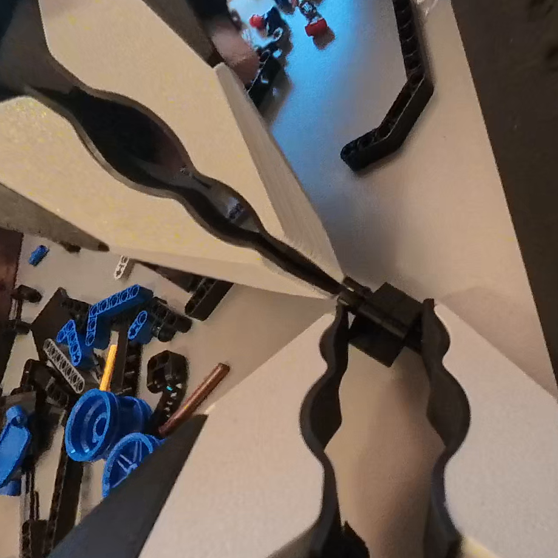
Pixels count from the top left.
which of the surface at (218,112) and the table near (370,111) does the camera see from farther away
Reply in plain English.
Given the surface at (218,112) and the table near (370,111), the farther one from the lens is the table near (370,111).

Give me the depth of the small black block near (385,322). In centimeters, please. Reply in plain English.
The distance between the lens and the small black block near (385,322) is 14.1 cm.

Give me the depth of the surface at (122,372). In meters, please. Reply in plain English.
The surface at (122,372) appears at a camera distance of 0.241 m.

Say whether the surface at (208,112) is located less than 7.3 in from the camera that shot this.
Yep.

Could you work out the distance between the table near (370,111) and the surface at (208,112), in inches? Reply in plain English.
The table near (370,111) and the surface at (208,112) are 3.7 in apart.

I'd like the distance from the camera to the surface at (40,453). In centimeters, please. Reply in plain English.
Relative to the camera, the surface at (40,453) sits at a depth of 27.5 cm.

